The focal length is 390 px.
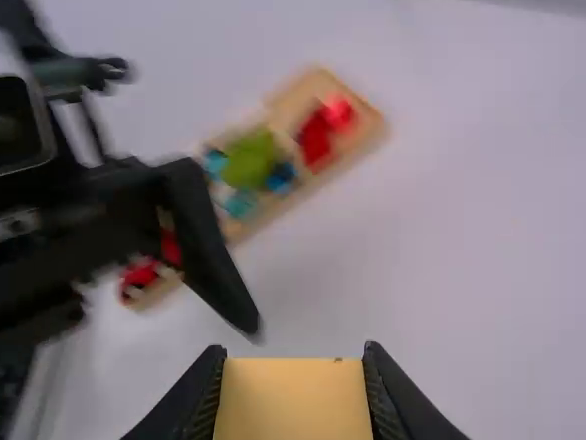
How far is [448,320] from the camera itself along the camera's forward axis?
0.250 meters

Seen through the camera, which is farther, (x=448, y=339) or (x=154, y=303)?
(x=154, y=303)

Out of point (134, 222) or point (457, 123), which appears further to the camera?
point (457, 123)

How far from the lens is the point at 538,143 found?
30.0cm

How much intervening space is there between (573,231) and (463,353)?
0.342 ft

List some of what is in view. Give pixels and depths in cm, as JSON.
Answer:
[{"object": "yellow block", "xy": [294, 407], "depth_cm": 8.1}]

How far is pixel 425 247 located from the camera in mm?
297

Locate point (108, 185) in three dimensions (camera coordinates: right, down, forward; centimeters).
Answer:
(-7.7, -1.4, 16.1)

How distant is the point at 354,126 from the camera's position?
1.457 feet

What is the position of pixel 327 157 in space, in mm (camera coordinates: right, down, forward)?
(36, -65, 409)

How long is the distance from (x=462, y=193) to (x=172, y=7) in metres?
0.592

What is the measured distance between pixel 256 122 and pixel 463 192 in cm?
37.9

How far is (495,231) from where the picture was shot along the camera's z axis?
0.894 ft

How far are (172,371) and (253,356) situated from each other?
95 mm

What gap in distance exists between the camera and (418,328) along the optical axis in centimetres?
25.8

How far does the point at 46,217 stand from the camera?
151 millimetres

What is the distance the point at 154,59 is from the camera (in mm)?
684

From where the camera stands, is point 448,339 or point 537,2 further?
point 537,2
